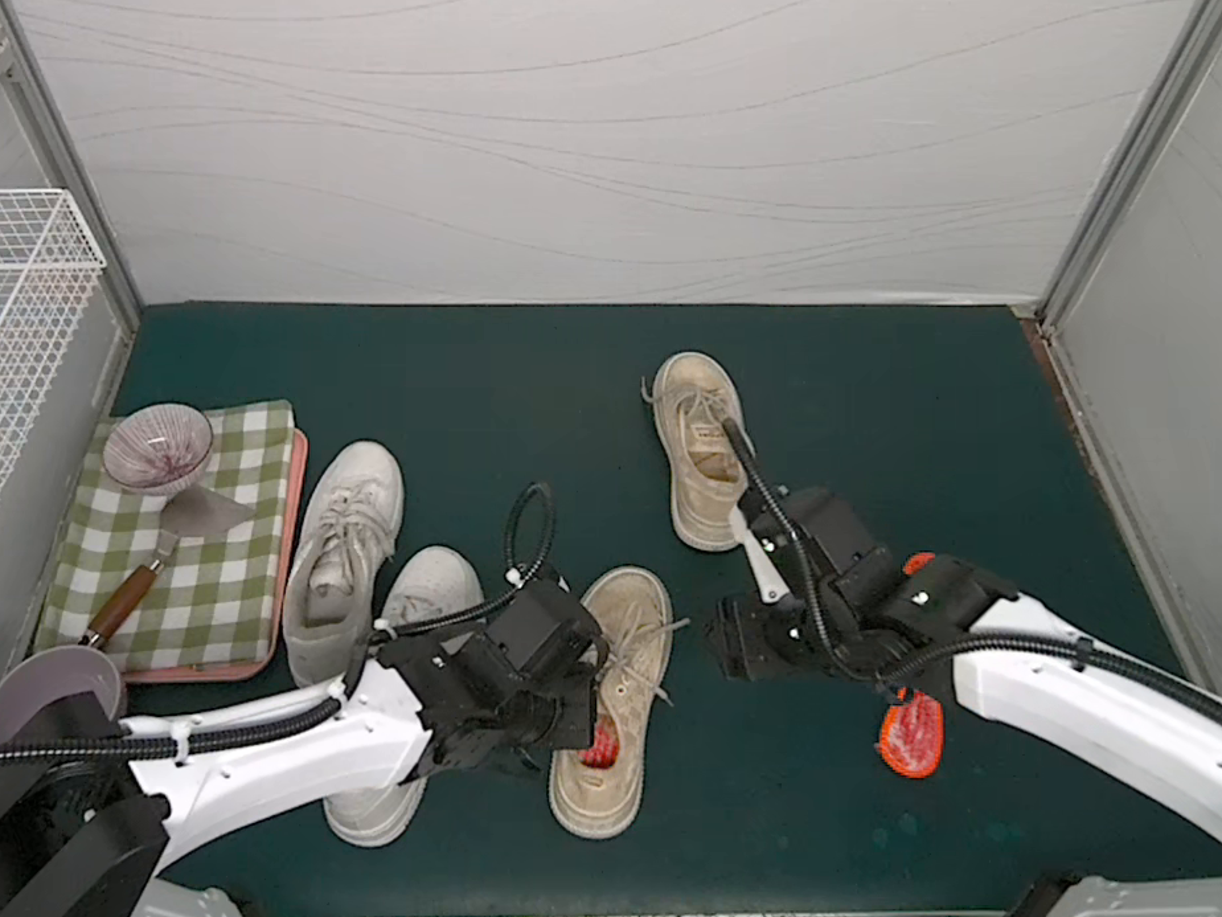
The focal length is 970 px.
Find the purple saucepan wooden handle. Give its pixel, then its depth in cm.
(24, 696), 86.8 cm
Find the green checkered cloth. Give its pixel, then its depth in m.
(217, 598), 0.975 m
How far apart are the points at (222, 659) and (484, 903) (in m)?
0.334
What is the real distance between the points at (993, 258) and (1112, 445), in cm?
26.5
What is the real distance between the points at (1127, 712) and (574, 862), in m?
0.487
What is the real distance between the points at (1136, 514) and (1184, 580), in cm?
9.4
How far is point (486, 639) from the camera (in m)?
0.666
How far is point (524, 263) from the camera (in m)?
1.190
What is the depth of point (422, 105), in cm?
106.0
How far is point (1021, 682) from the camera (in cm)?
53.4
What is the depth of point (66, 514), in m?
1.028
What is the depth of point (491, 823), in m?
0.833
